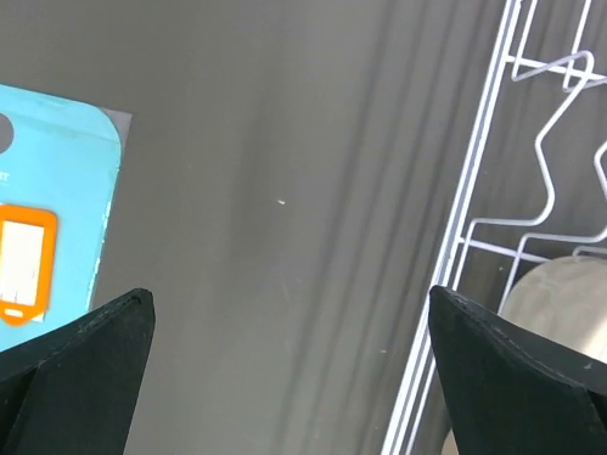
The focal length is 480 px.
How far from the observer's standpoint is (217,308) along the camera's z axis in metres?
0.32

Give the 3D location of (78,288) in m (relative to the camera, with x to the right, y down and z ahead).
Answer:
(-0.160, 0.044, 0.331)

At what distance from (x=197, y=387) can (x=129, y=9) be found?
0.27m

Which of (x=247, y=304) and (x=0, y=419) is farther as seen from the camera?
(x=247, y=304)

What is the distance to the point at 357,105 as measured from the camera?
12.24 inches

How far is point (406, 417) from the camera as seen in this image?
30.9 cm

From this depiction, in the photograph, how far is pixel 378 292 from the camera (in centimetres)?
31.1

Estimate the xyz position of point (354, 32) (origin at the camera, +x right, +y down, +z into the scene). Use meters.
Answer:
(0.033, -0.126, 0.310)

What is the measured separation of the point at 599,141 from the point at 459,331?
0.24 metres

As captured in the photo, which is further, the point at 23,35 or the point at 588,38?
the point at 23,35

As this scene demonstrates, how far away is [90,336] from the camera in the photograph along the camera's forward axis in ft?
0.34

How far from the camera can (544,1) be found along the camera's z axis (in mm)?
294

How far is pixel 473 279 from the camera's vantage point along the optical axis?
305mm

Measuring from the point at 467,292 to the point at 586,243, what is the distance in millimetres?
78

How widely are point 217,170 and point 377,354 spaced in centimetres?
16.2

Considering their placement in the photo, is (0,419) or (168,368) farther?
(168,368)

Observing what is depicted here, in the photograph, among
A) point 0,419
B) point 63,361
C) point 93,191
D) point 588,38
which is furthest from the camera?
point 93,191

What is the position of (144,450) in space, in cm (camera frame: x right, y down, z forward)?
(-11.3, 15.9, 32.9)

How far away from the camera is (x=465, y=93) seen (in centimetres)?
30.4

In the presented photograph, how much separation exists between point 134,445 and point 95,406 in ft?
0.86

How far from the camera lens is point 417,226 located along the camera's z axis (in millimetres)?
308

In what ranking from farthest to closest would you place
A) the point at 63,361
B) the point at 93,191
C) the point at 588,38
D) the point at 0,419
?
the point at 93,191
the point at 588,38
the point at 63,361
the point at 0,419

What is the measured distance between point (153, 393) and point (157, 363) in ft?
0.07
